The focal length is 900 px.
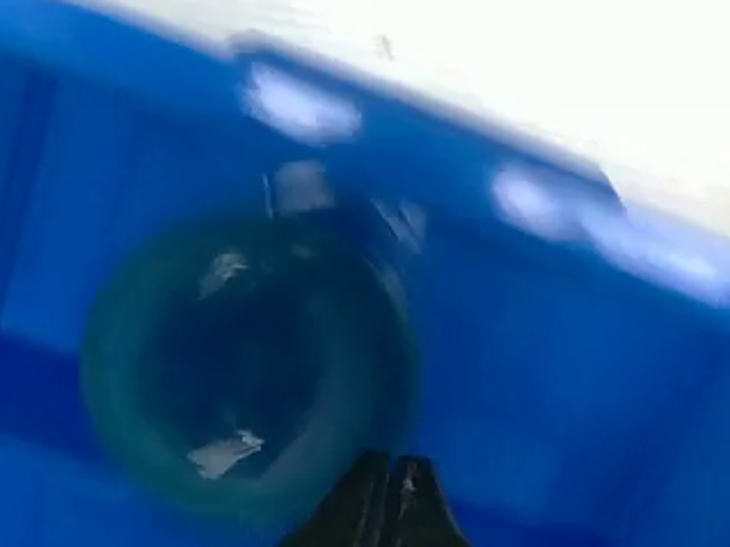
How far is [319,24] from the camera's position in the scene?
0.234m

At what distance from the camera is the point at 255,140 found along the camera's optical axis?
158 mm

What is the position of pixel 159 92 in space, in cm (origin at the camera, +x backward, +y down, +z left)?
(-15.7, -3.0, 3.4)

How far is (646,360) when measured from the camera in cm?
23.9

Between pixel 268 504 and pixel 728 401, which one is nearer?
pixel 268 504

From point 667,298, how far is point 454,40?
4.03 inches

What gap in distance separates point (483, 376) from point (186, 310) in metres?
0.106

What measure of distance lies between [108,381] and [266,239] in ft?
0.123

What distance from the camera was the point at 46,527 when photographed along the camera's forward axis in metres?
0.261

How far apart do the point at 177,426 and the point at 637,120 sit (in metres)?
0.143

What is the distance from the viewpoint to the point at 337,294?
162 millimetres

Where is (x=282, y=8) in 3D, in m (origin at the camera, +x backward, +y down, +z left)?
(-0.234, -0.065, 0.020)

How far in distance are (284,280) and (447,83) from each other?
9.5 centimetres

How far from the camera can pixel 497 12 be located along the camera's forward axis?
231mm

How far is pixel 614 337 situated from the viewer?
0.782 feet

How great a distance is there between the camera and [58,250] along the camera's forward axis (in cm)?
24.6

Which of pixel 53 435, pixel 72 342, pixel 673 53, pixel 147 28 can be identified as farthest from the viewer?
pixel 72 342

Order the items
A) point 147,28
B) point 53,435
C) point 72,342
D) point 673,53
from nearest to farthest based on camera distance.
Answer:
point 147,28, point 53,435, point 673,53, point 72,342

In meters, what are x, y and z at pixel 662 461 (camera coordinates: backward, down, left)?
(-0.240, 0.052, -0.082)

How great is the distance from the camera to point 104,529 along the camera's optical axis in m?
0.261

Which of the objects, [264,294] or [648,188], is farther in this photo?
[648,188]

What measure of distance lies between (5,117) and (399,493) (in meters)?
0.142

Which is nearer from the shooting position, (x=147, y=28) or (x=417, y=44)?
(x=147, y=28)
